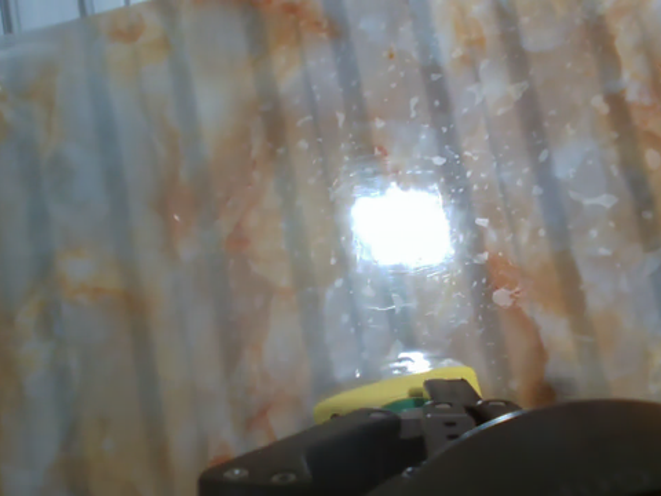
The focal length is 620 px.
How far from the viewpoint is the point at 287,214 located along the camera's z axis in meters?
0.335

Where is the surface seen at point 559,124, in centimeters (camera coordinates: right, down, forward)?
(12.2, -6.6, 33.0)

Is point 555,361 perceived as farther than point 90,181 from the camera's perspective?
No

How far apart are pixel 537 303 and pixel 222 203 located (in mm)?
175

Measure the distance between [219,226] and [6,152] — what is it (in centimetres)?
12.6

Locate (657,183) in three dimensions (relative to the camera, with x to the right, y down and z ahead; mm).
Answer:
(171, -33, 323)

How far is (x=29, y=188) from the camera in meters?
0.346

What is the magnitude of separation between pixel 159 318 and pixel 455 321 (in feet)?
0.513

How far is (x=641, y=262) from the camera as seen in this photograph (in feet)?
1.048

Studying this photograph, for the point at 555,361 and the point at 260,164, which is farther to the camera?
the point at 260,164

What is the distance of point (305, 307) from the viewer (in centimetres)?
32.9

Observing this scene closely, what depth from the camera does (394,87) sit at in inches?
13.33

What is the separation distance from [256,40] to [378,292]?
154 millimetres

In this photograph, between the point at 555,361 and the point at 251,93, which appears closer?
the point at 555,361

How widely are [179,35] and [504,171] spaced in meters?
0.194

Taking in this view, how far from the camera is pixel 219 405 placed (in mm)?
326

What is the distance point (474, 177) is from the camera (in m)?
0.330

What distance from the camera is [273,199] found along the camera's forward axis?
33.6cm

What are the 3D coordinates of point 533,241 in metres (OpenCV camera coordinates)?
(0.106, -0.003, 0.325)

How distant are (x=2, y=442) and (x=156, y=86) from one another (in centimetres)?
20.6

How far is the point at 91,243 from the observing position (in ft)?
1.116
